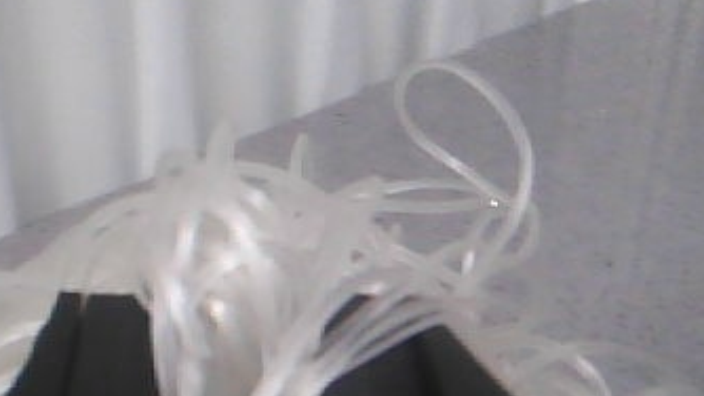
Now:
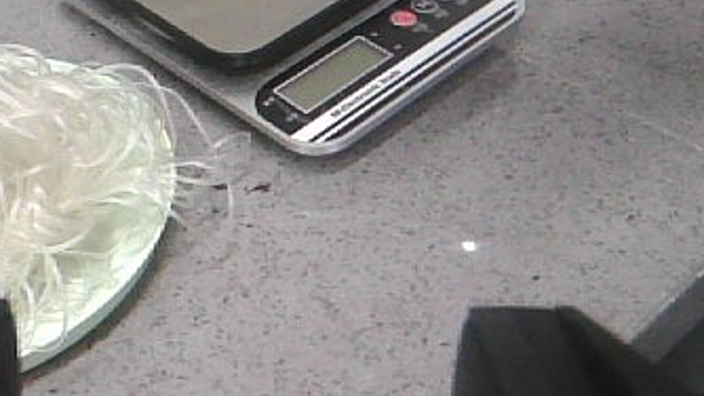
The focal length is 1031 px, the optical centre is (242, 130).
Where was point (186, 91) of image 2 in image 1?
out of view
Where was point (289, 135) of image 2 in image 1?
out of view
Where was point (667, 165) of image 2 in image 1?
out of view
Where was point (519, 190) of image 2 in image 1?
out of view
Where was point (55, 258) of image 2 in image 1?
out of view
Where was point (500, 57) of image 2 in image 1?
out of view
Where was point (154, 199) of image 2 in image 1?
out of view
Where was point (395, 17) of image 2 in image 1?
out of view
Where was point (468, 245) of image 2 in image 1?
out of view
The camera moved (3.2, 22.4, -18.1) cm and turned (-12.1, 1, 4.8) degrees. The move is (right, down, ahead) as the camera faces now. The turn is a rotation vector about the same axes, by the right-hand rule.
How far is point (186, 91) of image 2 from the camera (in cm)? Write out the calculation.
Match in image 1: out of view, so can't triangulate
Estimated depth ≈ 48.1 cm
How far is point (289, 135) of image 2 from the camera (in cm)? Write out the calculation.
Match in image 1: out of view, so can't triangulate
Estimated depth ≈ 42.1 cm
